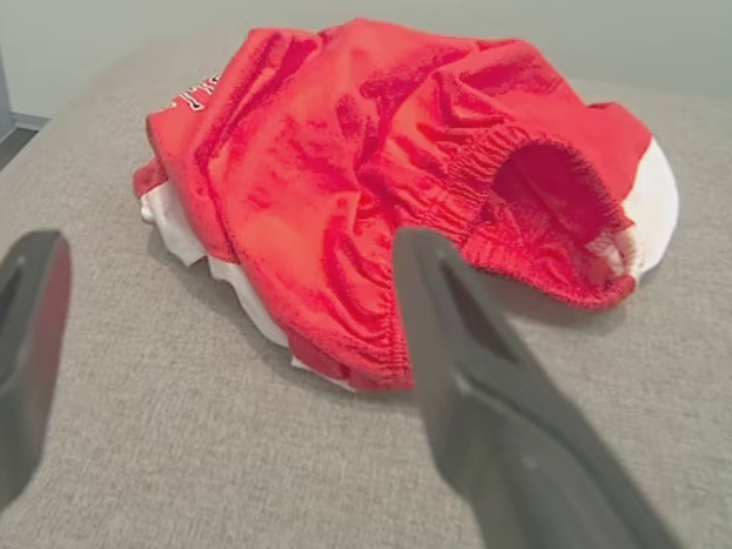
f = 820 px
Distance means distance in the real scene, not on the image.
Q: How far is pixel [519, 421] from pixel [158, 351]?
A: 0.236 metres.
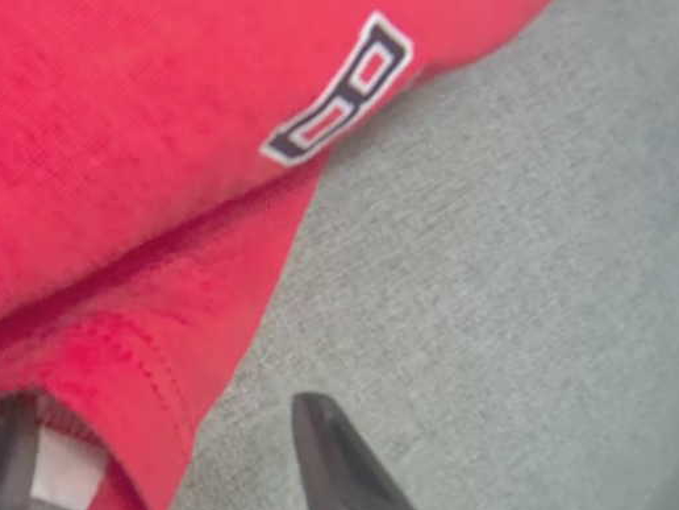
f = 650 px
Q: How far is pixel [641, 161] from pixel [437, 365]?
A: 0.112 metres.
